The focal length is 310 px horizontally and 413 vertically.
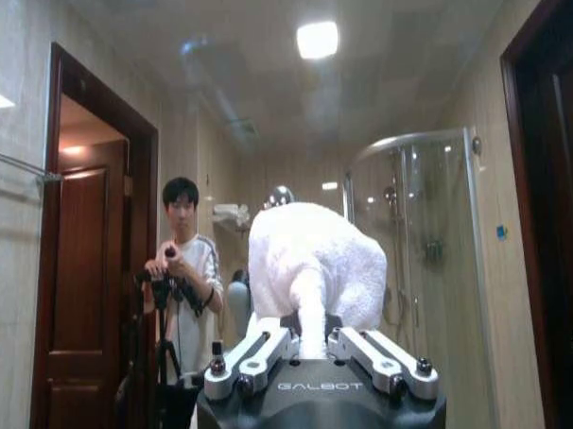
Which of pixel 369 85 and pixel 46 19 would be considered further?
pixel 369 85

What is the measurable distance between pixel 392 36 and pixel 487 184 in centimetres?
87.0

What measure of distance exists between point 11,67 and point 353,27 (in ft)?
5.14

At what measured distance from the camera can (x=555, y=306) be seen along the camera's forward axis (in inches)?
53.68

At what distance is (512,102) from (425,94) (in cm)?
80.0

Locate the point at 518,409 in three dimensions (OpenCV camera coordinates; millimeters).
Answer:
(1259, 795, 1600)

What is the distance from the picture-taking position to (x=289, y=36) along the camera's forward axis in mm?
1758

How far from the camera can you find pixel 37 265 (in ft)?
4.09

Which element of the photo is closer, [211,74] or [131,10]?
[131,10]

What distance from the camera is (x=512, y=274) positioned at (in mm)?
1615

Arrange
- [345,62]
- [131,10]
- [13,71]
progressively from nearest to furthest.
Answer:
[13,71] → [131,10] → [345,62]

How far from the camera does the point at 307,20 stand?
1675 millimetres

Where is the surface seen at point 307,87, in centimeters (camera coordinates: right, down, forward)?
(14.5, -66.0, 212.8)

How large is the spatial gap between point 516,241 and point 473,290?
0.50m

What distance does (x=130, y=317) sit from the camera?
1889 millimetres

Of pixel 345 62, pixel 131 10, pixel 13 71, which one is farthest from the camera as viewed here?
pixel 345 62

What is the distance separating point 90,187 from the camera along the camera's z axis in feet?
6.60

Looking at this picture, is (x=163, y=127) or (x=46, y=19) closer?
(x=46, y=19)

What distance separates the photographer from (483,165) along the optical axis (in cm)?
182.7

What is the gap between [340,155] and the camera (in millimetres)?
2685

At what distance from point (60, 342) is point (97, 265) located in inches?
16.00

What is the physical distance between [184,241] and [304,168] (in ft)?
4.20

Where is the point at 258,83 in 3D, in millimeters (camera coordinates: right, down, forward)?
(-188, -659, 2071)
